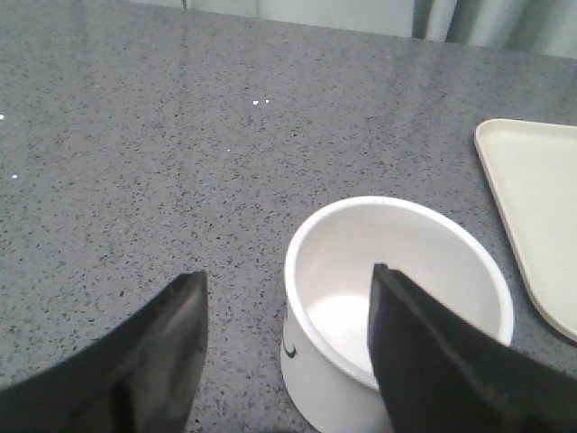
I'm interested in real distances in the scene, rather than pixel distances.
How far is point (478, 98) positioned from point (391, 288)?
407mm

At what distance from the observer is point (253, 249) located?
29.5cm

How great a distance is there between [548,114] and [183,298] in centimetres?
45.8

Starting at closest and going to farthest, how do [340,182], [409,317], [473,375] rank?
[473,375], [409,317], [340,182]

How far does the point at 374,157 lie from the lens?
14.71 inches

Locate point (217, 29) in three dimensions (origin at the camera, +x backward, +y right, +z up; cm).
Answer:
(-51.3, -8.3, 19.3)

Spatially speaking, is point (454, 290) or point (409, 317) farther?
point (454, 290)

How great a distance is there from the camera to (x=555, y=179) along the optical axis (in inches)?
14.54

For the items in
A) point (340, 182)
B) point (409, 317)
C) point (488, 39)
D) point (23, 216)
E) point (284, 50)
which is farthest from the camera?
point (488, 39)

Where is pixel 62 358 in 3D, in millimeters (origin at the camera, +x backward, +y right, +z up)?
(-235, -119, -85)

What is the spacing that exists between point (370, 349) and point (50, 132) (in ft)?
1.11

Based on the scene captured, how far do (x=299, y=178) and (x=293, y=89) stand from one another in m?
0.13

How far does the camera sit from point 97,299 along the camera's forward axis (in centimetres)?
26.0

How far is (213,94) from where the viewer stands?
41.8 centimetres

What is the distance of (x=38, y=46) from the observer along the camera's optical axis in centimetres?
45.3

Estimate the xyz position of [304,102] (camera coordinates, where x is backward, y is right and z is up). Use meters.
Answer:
(-0.423, 0.014, 0.090)

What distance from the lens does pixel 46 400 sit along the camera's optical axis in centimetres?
6.3

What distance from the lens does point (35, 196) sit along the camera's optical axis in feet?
1.02

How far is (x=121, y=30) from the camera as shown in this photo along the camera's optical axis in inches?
19.40

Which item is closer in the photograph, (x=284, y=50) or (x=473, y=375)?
(x=473, y=375)

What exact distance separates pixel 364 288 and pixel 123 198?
0.18 m

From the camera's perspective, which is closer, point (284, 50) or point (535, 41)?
point (284, 50)

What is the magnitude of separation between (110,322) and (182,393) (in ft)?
0.59
